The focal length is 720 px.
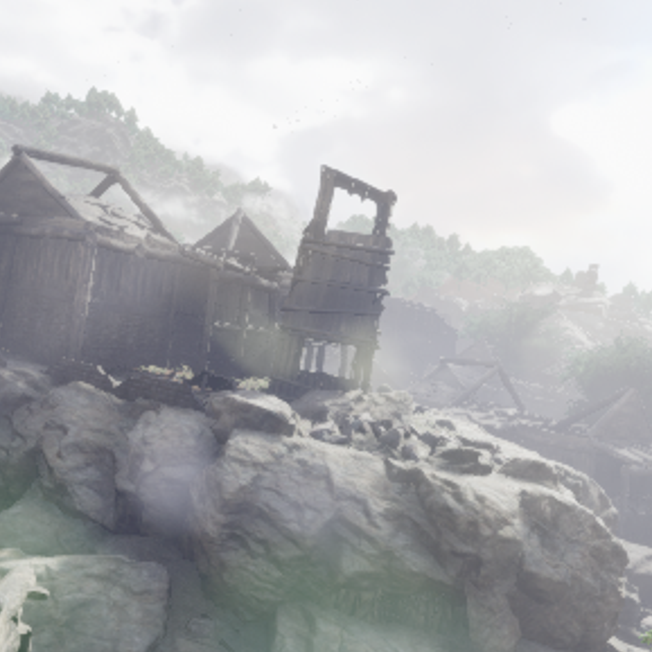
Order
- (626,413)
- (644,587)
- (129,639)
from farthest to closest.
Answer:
(626,413) > (644,587) > (129,639)

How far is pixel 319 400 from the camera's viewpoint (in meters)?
25.0

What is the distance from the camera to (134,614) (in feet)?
52.2

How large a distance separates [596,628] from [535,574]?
2.87 m

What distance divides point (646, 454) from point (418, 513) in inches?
1128

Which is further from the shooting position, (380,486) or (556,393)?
(556,393)

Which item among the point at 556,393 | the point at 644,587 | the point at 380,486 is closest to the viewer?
the point at 380,486

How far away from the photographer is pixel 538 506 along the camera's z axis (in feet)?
58.3

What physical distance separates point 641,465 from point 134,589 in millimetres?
31564

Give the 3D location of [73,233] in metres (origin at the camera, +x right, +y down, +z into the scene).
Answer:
(-9.94, -3.43, 28.38)

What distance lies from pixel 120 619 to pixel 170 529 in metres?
3.59

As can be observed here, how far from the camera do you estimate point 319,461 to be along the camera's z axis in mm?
18122

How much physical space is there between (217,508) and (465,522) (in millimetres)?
5979

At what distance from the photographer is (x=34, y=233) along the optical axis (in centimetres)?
2962

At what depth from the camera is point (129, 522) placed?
19.4 metres

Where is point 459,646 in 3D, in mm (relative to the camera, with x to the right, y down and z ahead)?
(3070, 7491, 16118)

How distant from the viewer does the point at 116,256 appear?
29.4 m

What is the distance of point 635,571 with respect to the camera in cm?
3117

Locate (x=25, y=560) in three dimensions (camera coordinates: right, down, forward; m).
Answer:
(-6.86, 5.41, 15.58)

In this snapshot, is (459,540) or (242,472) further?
(242,472)

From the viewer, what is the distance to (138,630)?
1573cm

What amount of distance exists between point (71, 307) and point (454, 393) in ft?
91.4

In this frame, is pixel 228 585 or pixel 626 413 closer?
pixel 228 585
